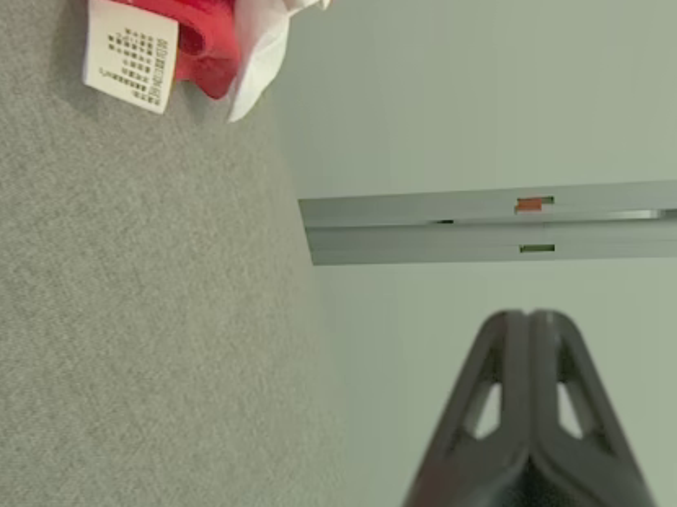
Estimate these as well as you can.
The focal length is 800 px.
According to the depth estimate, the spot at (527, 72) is 70 cm from the camera.
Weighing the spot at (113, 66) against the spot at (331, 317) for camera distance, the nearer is the spot at (113, 66).
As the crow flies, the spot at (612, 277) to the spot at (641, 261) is 3 cm.
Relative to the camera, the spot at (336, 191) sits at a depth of 79 cm.
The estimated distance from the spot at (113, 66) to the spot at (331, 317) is 62 cm.
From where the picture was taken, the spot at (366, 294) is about 84 cm away.
